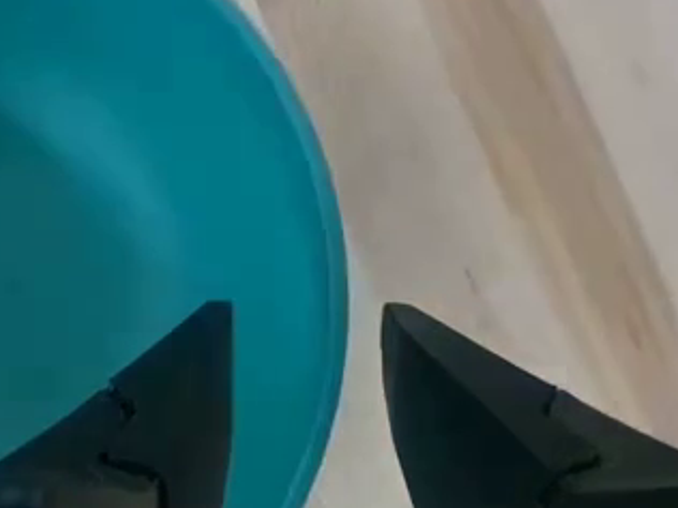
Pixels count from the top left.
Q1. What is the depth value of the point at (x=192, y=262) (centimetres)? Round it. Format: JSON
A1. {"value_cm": 16}

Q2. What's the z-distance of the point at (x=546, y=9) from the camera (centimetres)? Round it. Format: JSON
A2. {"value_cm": 21}

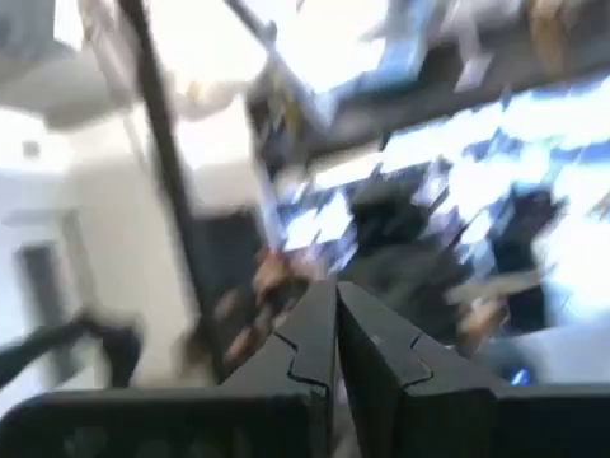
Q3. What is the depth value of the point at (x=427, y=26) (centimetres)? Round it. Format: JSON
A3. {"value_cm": 325}

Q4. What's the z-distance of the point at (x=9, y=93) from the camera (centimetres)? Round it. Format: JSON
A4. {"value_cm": 309}

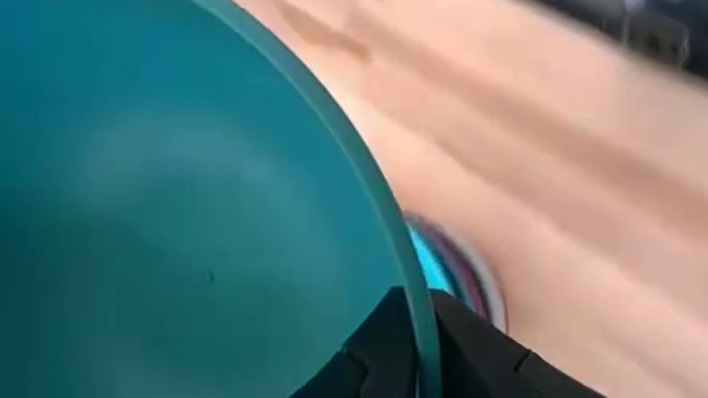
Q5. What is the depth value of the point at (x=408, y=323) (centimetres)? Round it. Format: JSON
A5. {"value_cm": 8}

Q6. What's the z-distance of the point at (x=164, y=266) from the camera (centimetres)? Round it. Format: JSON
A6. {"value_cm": 14}

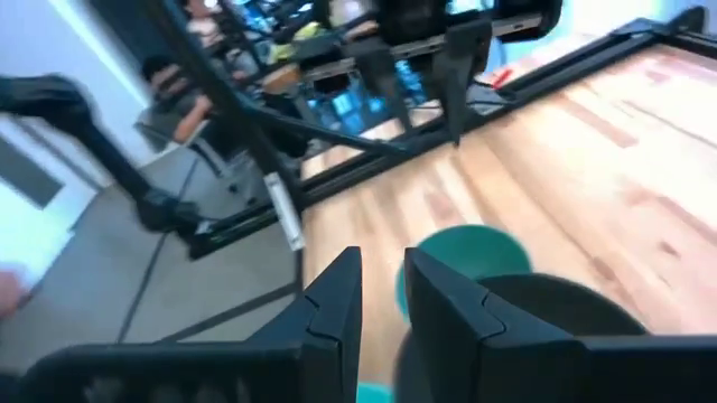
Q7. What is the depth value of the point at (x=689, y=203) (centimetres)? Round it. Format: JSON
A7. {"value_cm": 42}

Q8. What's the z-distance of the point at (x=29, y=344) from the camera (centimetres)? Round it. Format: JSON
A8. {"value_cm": 244}

